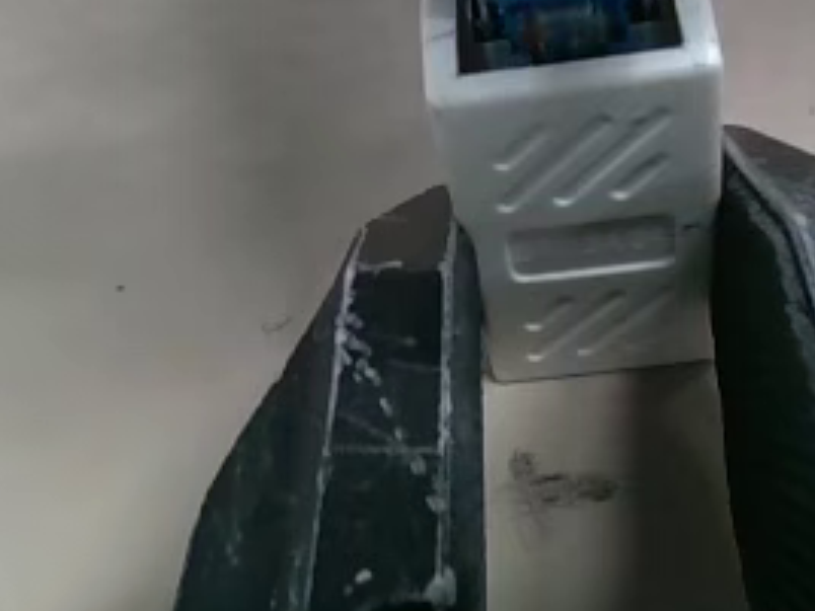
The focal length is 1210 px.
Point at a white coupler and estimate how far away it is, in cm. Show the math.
Pixel: (573, 211)
Endpoints: (449, 186), (718, 160)
Span in the image = sqrt((718 - 449)^2 + (186 - 160)^2) = 270 px
True span: about 1.9 cm
Depth = focal length * true span / span in the image = 1210 * 1.9 / 270 = 8.5 cm
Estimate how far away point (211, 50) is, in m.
0.125
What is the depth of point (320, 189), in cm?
11.3
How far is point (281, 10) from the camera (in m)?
0.127
